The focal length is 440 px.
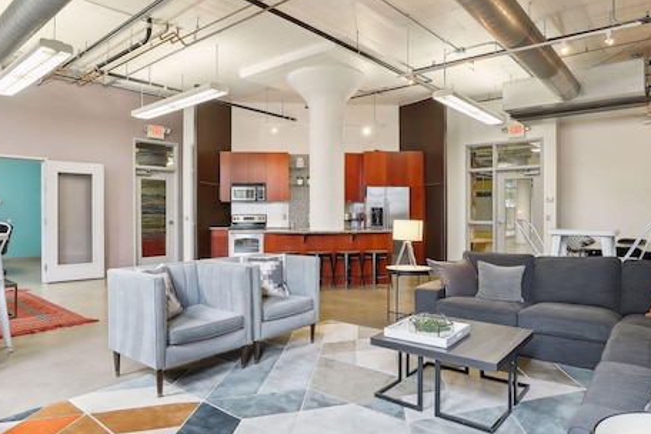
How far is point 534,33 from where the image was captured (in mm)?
4658

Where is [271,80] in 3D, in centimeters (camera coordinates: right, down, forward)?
(-94, -238, 776)

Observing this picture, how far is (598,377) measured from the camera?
2.19 meters

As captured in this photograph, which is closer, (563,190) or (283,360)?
(283,360)

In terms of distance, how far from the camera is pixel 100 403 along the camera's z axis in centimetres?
287

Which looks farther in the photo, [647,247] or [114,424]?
[647,247]

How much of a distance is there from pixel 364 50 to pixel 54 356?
202 inches

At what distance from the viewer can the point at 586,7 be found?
5.27 m

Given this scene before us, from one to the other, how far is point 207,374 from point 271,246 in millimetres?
4064

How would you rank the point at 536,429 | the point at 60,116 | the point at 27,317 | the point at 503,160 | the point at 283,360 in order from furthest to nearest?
the point at 503,160, the point at 60,116, the point at 27,317, the point at 283,360, the point at 536,429

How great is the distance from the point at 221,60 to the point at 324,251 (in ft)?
11.5

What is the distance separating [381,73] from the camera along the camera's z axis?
7.54 metres

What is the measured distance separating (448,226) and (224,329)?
7.22m

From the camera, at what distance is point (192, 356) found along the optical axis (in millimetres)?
3099

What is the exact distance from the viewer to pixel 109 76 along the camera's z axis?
7.68 m

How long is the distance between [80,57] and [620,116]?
8.85 metres

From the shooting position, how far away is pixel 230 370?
11.3 feet

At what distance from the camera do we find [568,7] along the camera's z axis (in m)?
5.26

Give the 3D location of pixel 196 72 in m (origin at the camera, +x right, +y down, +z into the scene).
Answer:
(-2.22, -2.49, 7.63)

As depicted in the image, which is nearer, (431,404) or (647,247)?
(431,404)

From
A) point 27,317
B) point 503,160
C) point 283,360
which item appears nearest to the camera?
point 283,360

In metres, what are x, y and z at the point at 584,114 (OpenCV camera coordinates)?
(4.48, -1.76, 7.68)

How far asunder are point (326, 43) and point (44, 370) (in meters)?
5.11
